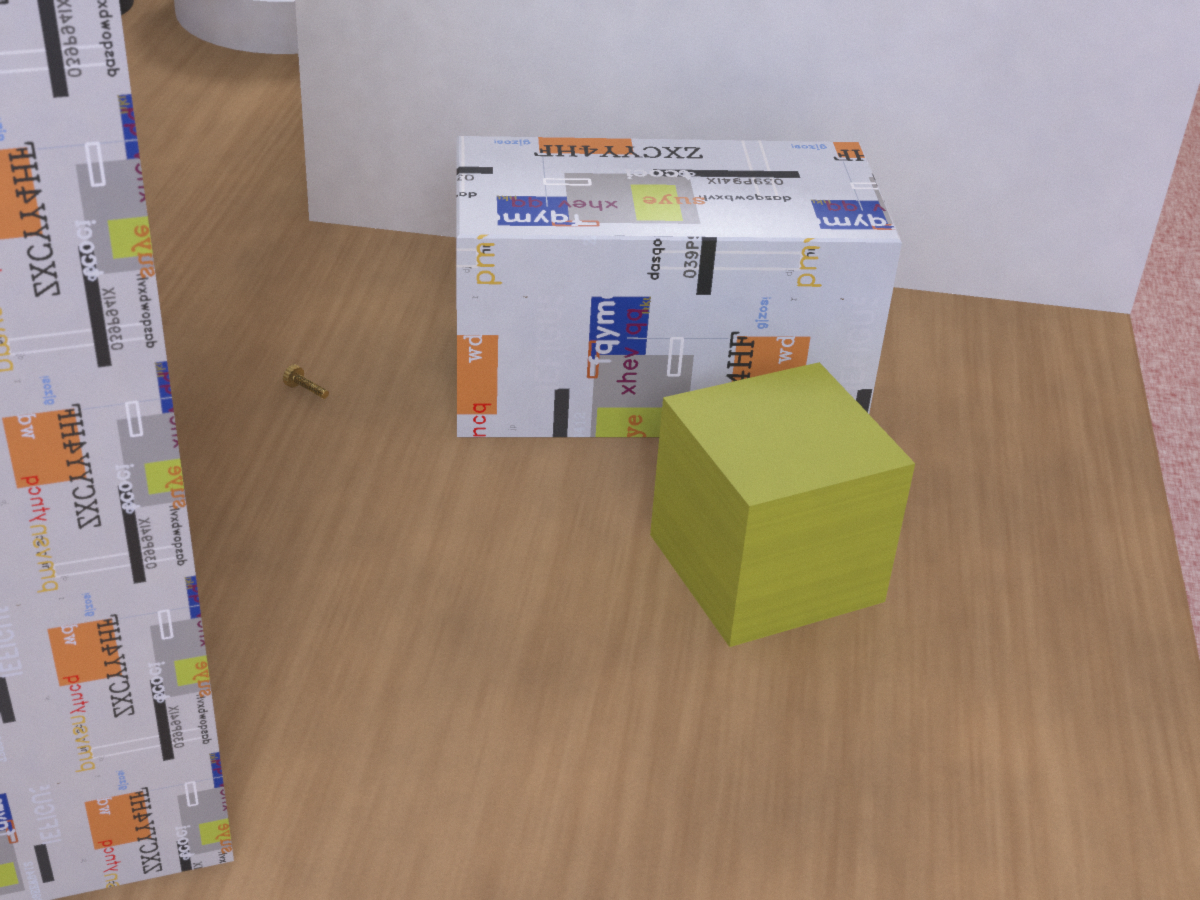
Point 269,164 is more remote from the camera than the cube at 778,501 by 22.5 cm.
The direct distance between the box at 659,275 and the cube at 778,501 works out to 9.2 cm.
The estimated distance from the bolt at 298,378 to point 269,164 is 15.3 cm.
Of the two, point 144,148 and point 709,570, the one nearest the camera is point 709,570.
The range from the camera to the bolt at 298,378 is 51.5 cm.
